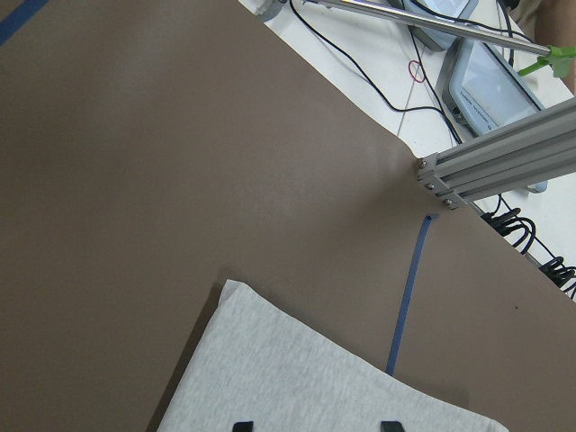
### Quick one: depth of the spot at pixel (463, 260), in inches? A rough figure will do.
Approximately 19 inches.

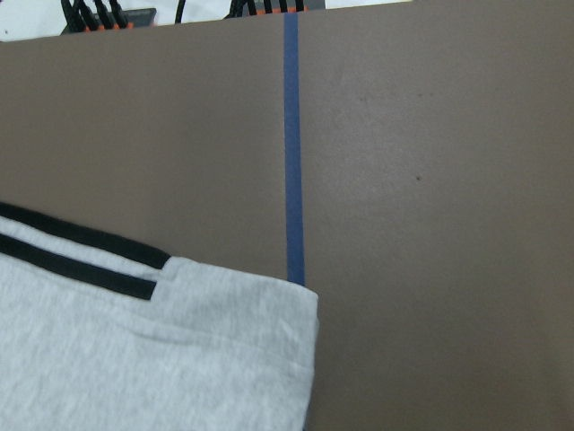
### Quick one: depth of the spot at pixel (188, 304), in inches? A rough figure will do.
Approximately 9 inches.

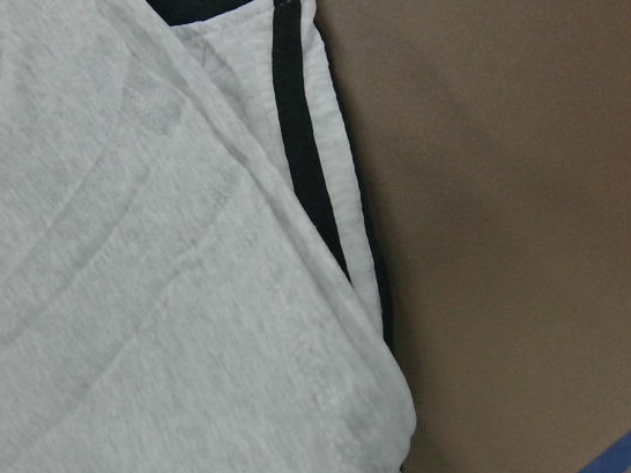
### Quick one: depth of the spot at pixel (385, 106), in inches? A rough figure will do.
Approximately 8 inches.

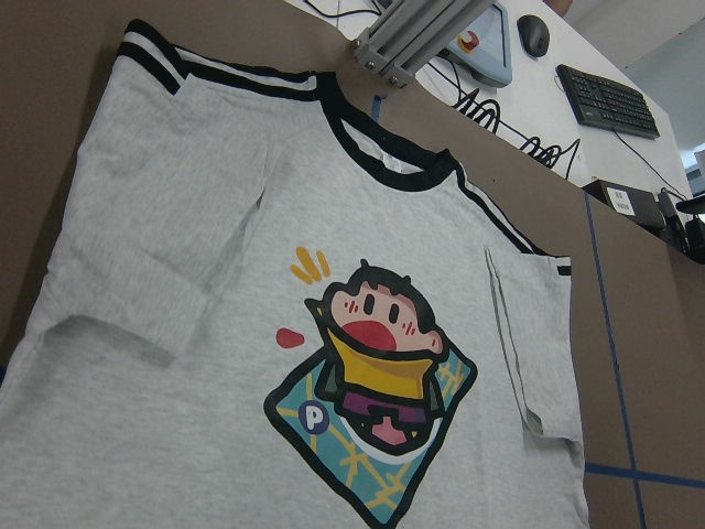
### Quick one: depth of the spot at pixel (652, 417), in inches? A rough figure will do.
Approximately 26 inches.

